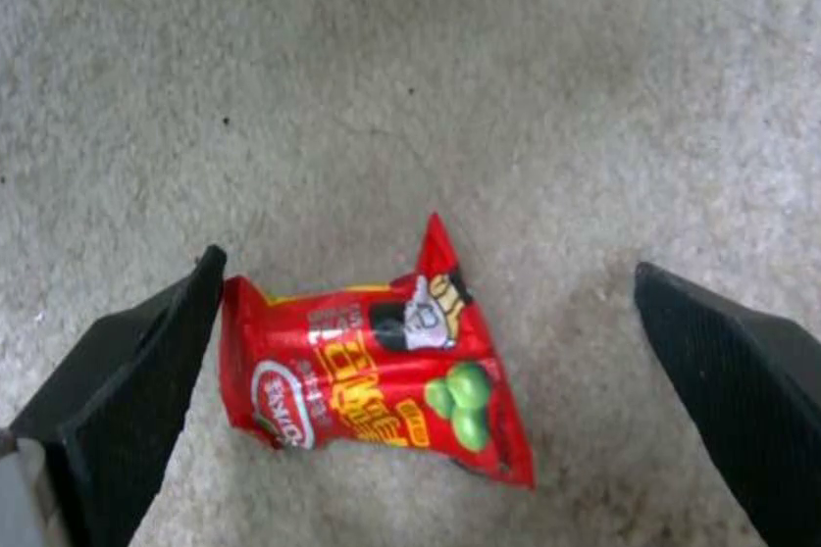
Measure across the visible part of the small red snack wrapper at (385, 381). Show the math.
True size ≈ 7.3 cm
Opposite edges: (238, 428), (495, 347)
Size in pixels = √((495 - 238)² + (428 - 347)²) = 269 px
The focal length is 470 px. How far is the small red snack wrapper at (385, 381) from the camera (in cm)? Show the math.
Depth = focal length · true size / size in pixels = 470 · 7.3 / 269 = 12.8 cm
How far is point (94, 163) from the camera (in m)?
0.16
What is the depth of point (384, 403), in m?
0.12
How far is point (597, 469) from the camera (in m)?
0.13
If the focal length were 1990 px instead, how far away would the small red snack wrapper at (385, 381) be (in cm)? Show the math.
Depth = focal length · true size / size in pixels = 1990 · 7.3 / 269 = 54.0 cm
